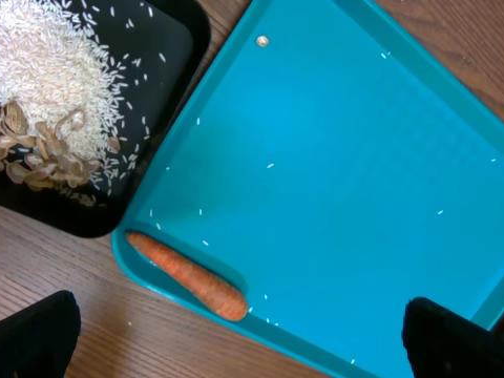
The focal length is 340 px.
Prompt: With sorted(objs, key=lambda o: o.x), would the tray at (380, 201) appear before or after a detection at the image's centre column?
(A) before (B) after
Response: B

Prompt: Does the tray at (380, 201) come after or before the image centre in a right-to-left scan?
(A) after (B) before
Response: B

